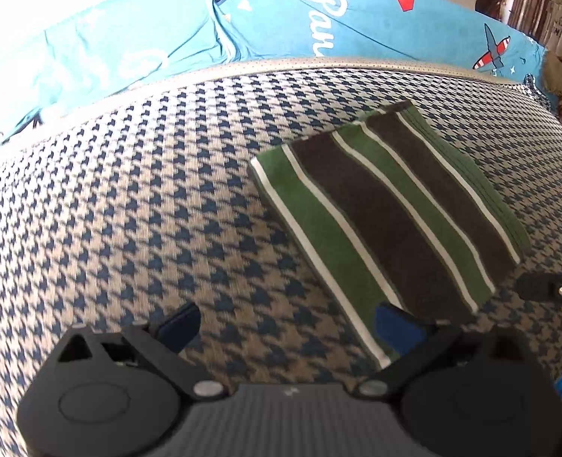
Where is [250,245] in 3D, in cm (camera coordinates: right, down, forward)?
(-2.3, 1.2, 20.9)

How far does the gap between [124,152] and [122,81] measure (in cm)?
16.0

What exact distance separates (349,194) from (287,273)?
0.07 metres

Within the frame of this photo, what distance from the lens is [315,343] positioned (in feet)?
0.54

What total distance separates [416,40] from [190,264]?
1.784 ft

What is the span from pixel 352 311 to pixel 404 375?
10.1cm

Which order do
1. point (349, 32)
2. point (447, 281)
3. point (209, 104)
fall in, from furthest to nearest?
1. point (349, 32)
2. point (209, 104)
3. point (447, 281)

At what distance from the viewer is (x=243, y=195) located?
0.24m

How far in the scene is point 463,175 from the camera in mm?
208

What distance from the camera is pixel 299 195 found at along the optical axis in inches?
8.12

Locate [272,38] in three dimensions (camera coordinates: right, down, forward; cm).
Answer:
(-1.5, -29.2, 35.9)

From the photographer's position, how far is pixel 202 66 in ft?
1.16

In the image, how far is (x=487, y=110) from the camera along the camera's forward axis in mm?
358

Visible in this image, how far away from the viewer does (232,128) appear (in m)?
0.28

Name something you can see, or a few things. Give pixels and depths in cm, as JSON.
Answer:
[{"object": "houndstooth cushion", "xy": [154, 192], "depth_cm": 23.8}]

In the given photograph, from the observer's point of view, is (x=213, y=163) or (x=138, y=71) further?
(x=138, y=71)

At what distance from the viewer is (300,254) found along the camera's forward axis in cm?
20.3

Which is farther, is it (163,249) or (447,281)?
(163,249)
